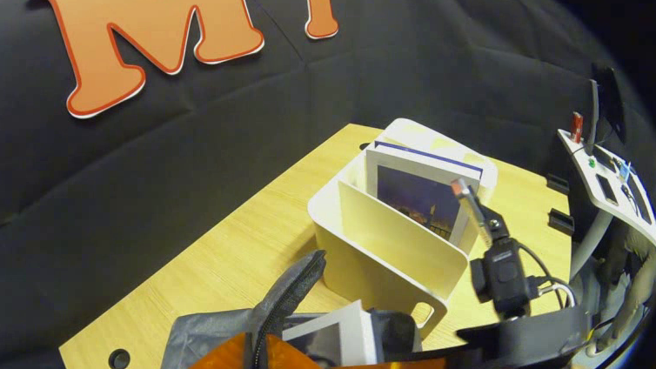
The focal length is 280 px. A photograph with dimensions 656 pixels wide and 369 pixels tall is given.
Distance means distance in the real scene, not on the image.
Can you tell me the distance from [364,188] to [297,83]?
0.364 metres

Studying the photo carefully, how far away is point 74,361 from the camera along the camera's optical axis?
0.275 m

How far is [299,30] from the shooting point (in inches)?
22.97

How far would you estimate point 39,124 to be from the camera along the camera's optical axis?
206mm

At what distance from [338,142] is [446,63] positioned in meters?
0.712

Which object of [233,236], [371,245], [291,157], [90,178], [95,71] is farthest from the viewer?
[291,157]

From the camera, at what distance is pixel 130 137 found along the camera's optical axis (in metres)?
0.348

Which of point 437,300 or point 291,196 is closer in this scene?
point 437,300

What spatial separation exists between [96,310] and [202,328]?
282 millimetres

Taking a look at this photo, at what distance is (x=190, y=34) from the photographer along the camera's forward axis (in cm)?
36.2

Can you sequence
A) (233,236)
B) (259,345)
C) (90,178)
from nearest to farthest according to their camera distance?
1. (259,345)
2. (90,178)
3. (233,236)

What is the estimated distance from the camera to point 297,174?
0.762 m

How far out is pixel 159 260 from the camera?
49.3cm

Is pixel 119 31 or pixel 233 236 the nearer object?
pixel 119 31

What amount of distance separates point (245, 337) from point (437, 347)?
1.274 feet

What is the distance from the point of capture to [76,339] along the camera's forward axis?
321 mm

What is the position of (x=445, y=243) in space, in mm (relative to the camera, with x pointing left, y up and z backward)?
(-171, -84, -365)

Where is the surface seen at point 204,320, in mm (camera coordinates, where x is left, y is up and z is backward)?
(192, -254, -371)

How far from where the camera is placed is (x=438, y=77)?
1089 millimetres

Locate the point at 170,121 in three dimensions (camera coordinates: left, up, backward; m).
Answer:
(0.254, 0.132, -0.407)

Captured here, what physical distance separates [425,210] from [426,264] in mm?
94

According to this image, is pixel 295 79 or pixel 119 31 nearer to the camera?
pixel 119 31

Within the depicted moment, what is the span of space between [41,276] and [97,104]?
349 mm
